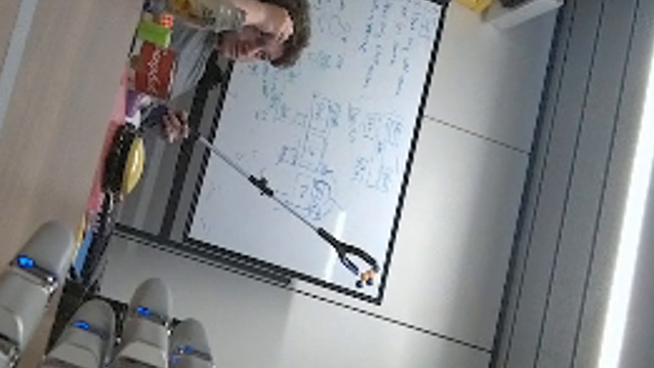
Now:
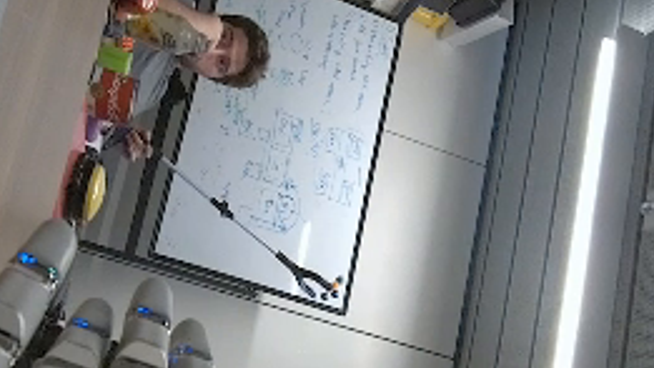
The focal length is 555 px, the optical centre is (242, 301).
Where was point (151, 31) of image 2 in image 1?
[191, 7]
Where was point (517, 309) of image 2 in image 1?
[560, 301]
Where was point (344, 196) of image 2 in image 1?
[382, 182]
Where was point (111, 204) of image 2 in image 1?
[147, 184]
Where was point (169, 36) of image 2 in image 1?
[208, 12]
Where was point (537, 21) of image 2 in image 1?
[588, 3]
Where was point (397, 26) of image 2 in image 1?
[440, 8]
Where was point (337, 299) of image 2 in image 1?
[371, 286]
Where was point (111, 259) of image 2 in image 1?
[146, 243]
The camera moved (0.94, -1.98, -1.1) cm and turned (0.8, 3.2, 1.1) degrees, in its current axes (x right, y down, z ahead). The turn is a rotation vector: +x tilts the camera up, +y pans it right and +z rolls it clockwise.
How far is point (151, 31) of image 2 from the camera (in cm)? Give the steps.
In image 1: (191, 7)
Lens distortion: small, but non-square pixels can throw off triangulation
Depth ≈ 106.2 cm
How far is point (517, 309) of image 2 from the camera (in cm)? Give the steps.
In image 1: (560, 301)
Lens distortion: small
With the camera's turn undone = (560, 301) rotated by (-0.8, -3.2, -1.1) degrees = (520, 303)
Shift in y = 303 - 309 = -6 px, too small to triangulate
Depth ≈ 222.8 cm
